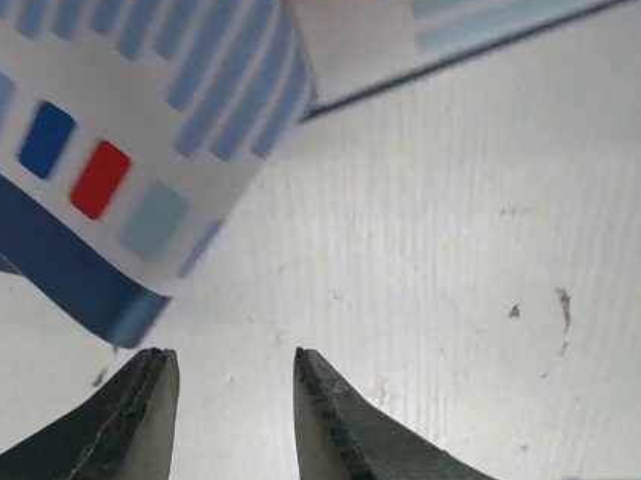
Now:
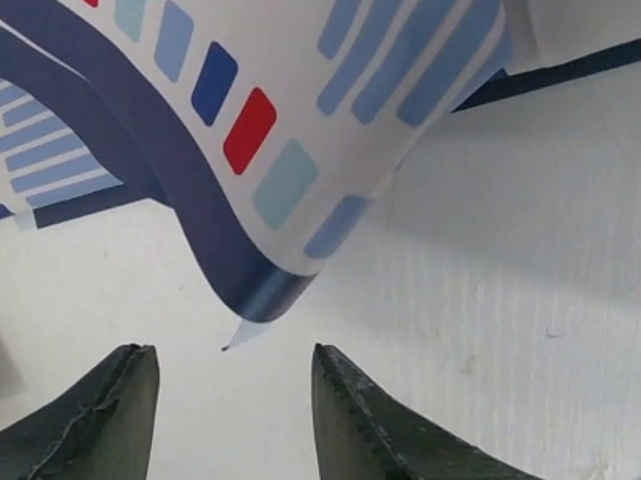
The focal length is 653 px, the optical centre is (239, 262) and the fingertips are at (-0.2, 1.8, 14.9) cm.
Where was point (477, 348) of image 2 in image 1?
[282, 323]
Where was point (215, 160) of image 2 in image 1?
[60, 209]
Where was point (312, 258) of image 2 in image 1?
[180, 279]
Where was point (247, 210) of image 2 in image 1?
[113, 248]
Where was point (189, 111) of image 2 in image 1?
[16, 168]
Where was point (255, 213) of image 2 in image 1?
[123, 249]
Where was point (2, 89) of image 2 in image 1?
out of view
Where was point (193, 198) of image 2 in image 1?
[38, 248]
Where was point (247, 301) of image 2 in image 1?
[114, 330]
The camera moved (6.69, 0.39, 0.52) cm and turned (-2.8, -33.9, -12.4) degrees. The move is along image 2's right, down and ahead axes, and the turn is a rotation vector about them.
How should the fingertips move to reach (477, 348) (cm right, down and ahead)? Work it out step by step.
In image 1: (282, 323)
Lens distortion: small
Without the rotation = (282, 323) rotated by (2.8, 33.9, 12.4) degrees = (722, 361)
Shift in x = 722 - 477 = 245 px
Pixels from centre = 722 - 239 = 483 px
Depth = (focal length * move right - pixels from centre * move ahead) / shift = (653 * 6.69 - 483 * 0.52) / 245 = (4368.57 - 251.16) / 245 = 4117.41 / 245 = 16.8 cm
Right of the camera = (x - centre x) * depth / focal length = (477 - 239) * 16.8 / 653 = 6.1 cm
Down from the camera = (y - centre y) * depth / focal length = (348 - 262) * 16.8 / 653 = 2.2 cm
Offset = (right, down, depth) - fingertips = (6.1, 2.2, 16.8) - (-0.2, 1.8, 14.9) = (6.3, 0.4, 1.9) cm
Is that point where the fingertips would close? no
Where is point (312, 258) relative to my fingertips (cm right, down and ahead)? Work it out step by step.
In image 1: (180, 279)
Lens distortion: small
Without the rotation = (180, 279) rotated by (2.8, 33.9, 12.4) degrees = (595, 278)
Shift in x = 595 - 312 = 283 px
Pixels from centre = 595 - 239 = 356 px
Depth = (focal length * move right - pixels from centre * move ahead) / shift = (653 * 6.69 - 356 * 0.52) / 283 = (4368.57 - 185.12) / 283 = 4183.45 / 283 = 14.8 cm
Right of the camera = (x - centre x) * depth / focal length = (312 - 239) * 14.8 / 653 = 1.7 cm
Down from the camera = (y - centre y) * depth / focal length = (258 - 262) * 14.8 / 653 = -0.1 cm
Offset = (right, down, depth) - fingertips = (1.7, -0.1, 14.8) - (-0.2, 1.8, 14.9) = (1.9, -1.9, -0.1) cm
Is that point where the fingertips would close? maybe
